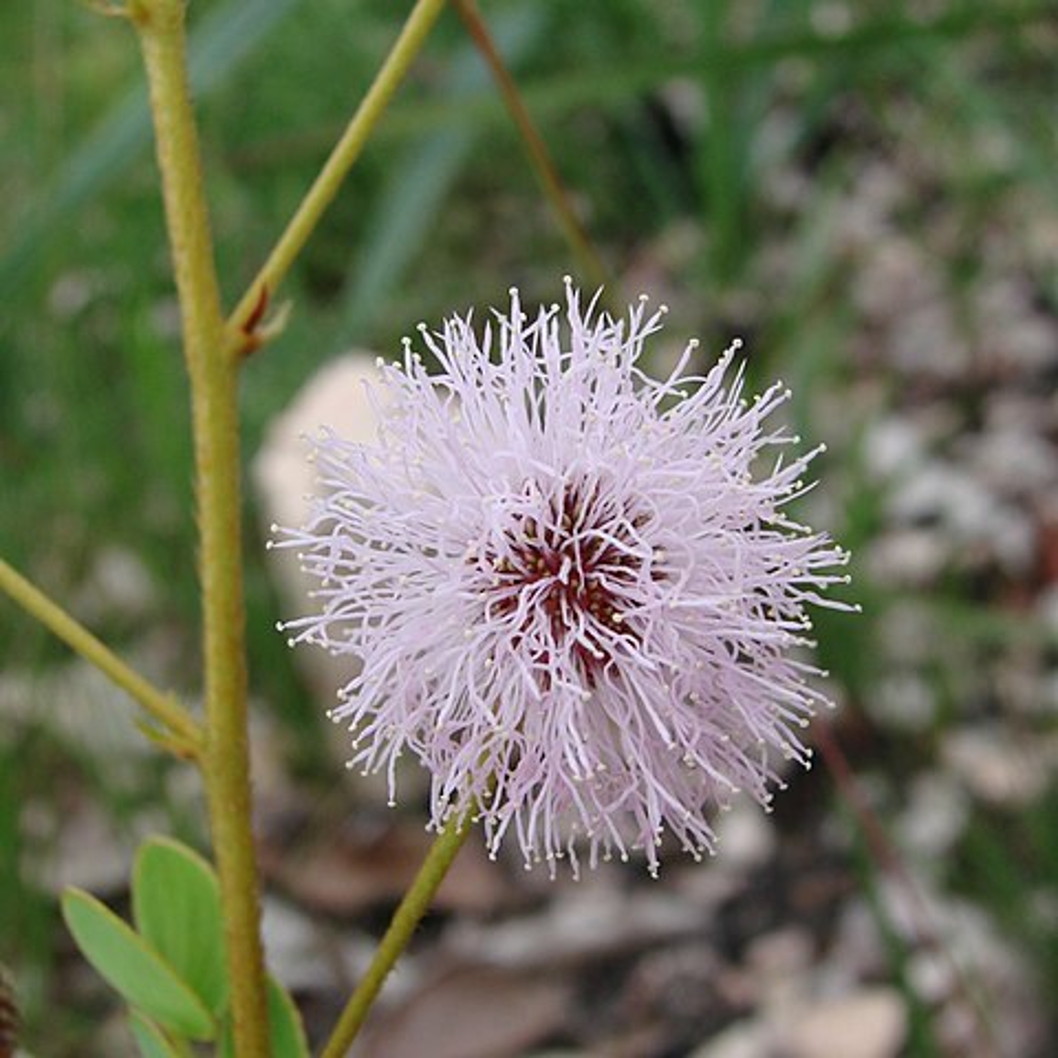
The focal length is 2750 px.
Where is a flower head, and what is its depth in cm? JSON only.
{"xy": [569, 585], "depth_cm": 11.3}
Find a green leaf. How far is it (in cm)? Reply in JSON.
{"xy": [181, 915], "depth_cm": 12.4}
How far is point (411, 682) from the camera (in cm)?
10.9
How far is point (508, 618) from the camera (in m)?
0.111
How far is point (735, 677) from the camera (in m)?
0.109
